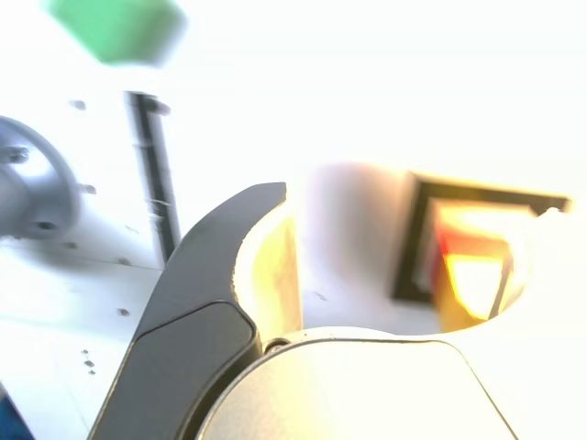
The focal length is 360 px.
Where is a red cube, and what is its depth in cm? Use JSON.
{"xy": [444, 245], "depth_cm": 23.5}
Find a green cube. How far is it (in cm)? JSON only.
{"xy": [115, 27], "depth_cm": 17.7}
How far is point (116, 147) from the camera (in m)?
0.259
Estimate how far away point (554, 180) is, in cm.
21.0
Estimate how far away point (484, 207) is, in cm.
22.6
